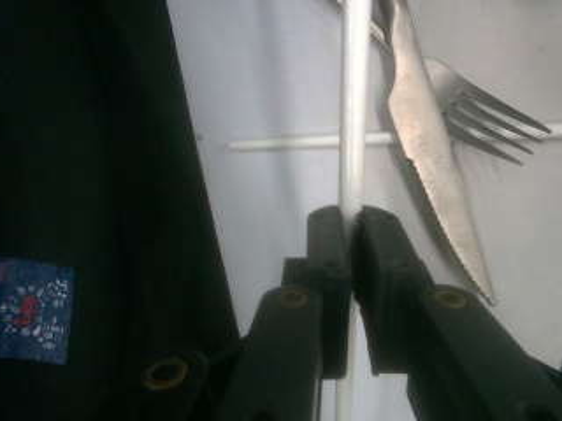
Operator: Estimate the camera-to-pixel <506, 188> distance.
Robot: 6.2 inches from the camera.
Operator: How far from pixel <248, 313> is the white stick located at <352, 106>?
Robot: Somewhere around 4.5 inches.
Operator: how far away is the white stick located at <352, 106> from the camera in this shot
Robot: The depth is 3.3 inches.
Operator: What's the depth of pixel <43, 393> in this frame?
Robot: About 7.9 inches from the camera.
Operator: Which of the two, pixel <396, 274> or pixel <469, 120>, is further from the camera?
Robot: Looks like pixel <469, 120>.
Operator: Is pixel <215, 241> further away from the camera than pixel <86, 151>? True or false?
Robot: False
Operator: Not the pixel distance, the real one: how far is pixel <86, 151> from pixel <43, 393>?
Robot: About 4.9 inches.
